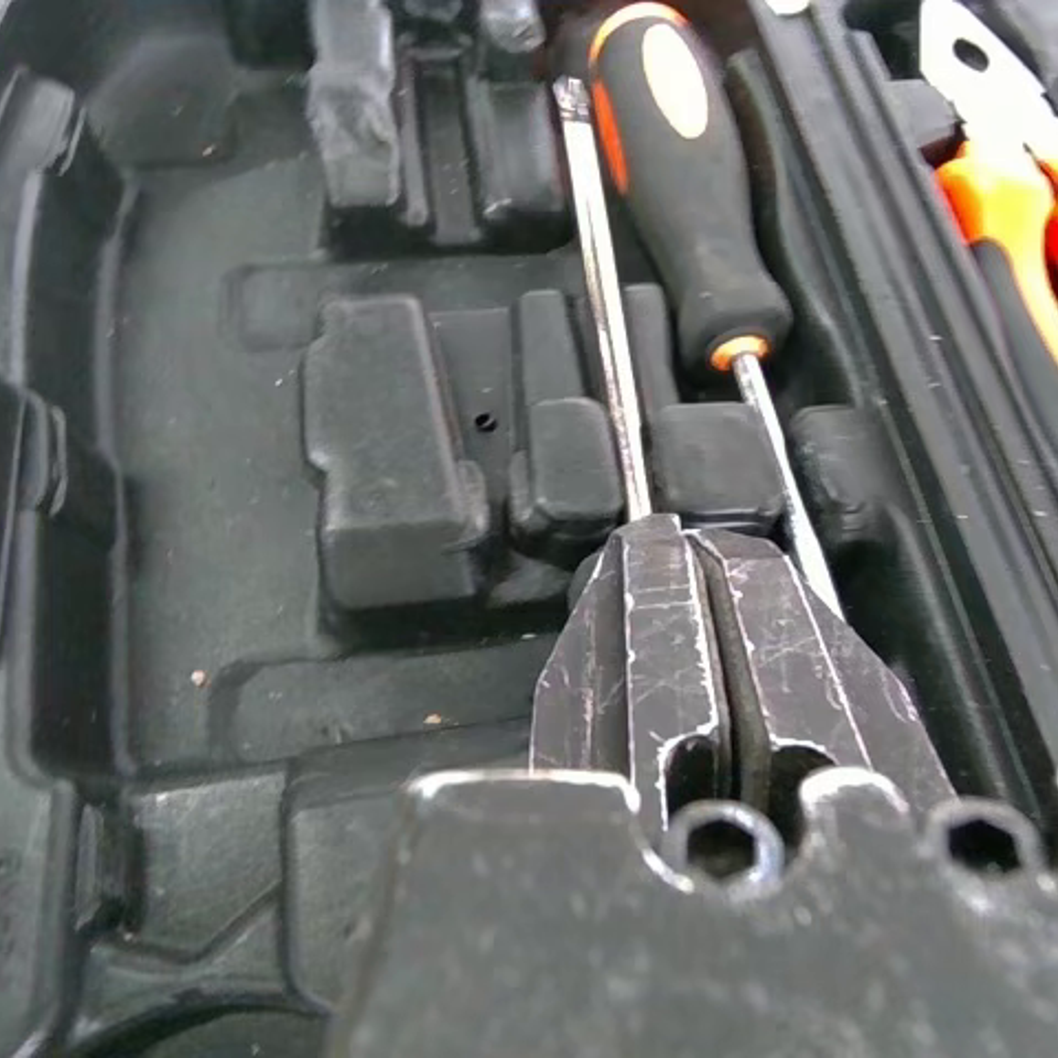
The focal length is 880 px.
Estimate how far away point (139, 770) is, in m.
0.11
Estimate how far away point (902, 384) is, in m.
0.13
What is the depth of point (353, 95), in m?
0.15
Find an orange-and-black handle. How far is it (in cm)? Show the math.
Position in the image: (677, 177)
Edge pixels: (627, 205), (746, 167)
Size in pixels = sqrt((746 - 627)^2 + (205 - 167)^2) = 125 px
Actual size ≈ 2.2 cm
Distance = focal length * actual size / size in pixels = 880 * 2.2 / 125 = 15.5 cm
